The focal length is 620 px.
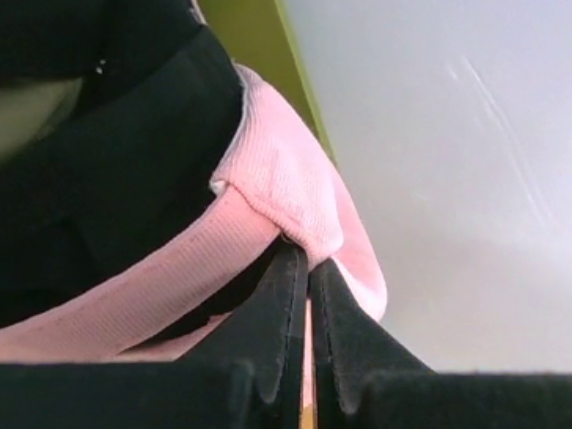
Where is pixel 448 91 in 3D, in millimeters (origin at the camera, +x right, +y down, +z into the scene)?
(105, -79, 390)

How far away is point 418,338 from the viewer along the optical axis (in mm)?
583

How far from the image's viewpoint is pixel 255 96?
0.153 m

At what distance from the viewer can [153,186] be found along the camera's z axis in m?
0.157

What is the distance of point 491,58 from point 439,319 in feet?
0.870

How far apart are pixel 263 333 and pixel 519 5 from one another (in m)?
0.304

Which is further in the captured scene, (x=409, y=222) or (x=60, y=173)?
(x=409, y=222)

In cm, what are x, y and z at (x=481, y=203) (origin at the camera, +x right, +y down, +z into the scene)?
(14.1, -0.8, 43.6)

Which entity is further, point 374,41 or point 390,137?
point 390,137

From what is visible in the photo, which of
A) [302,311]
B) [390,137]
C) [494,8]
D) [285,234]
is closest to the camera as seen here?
[302,311]

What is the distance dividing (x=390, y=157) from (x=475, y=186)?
0.212 feet

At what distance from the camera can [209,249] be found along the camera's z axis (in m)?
0.138

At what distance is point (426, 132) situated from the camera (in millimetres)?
419

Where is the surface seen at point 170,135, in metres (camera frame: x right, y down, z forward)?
(-0.029, -0.020, 0.154)

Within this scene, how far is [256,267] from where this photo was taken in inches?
5.80

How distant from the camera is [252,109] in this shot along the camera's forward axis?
14.9cm

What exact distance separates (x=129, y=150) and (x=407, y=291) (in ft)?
1.399

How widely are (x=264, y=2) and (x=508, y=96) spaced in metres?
0.159

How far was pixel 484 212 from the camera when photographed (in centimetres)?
44.1

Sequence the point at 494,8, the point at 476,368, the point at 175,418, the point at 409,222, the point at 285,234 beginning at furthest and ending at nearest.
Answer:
the point at 476,368 > the point at 409,222 > the point at 494,8 > the point at 285,234 > the point at 175,418

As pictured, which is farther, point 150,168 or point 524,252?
point 524,252

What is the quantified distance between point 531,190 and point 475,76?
9.2 cm

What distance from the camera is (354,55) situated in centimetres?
40.8
